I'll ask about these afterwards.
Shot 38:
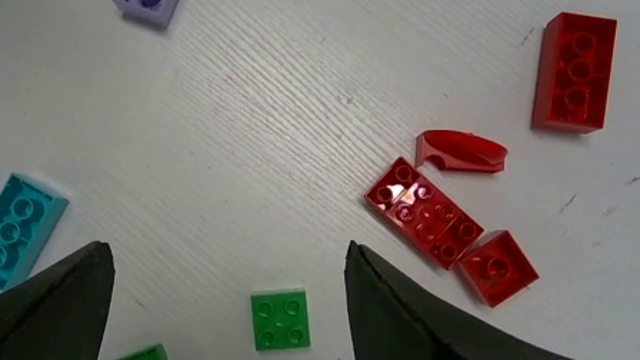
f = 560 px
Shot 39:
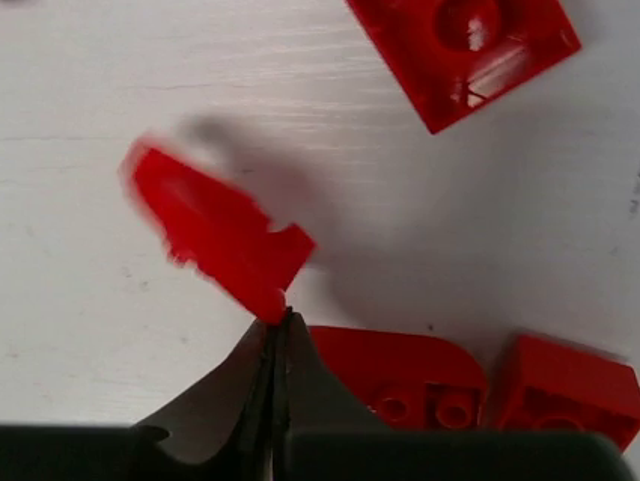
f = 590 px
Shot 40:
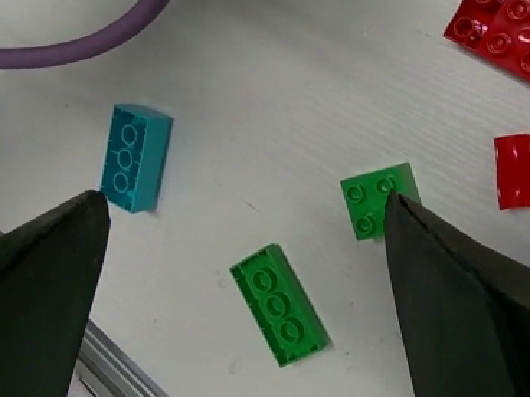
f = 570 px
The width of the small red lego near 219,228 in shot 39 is 2.1 cm.
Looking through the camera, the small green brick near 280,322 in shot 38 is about 31.8 cm away.
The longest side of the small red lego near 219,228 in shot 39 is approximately 4.4 cm.
